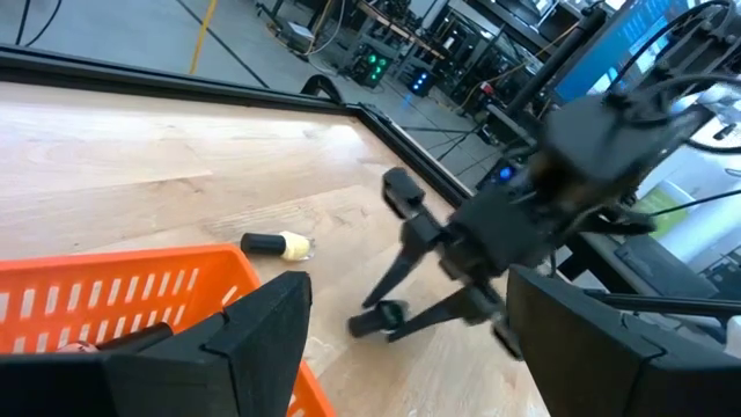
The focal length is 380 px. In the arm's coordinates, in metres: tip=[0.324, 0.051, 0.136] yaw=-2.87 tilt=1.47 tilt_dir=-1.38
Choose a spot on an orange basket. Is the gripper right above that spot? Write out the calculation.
Orange basket: pixel (86, 297)
Where the gripper would land: below the image
Offset right in the image ≈ -0.085 m
Offset up in the image ≈ 0.033 m
Image right, in the arm's axes = (cos(yaw), sin(yaw)) = (cos(-2.87), sin(-2.87)) = (-0.963, -0.268)
Image up, in the arm's axes = (-sin(yaw), cos(yaw)) = (0.268, -0.963)
Move = offset right * image right + offset up * image up = -0.085 * (-0.963, -0.268) + 0.033 * (0.268, -0.963) = (0.091, -0.009) m
Goal = tip + move = (0.324, 0.051) + (0.091, -0.009) = (0.415, 0.042) m
Distance to move = sqrt(0.091^2 + (-0.009)^2) = 0.091 m
Lined up (within 0.02 m)? 0.091 >= 0.02, so no
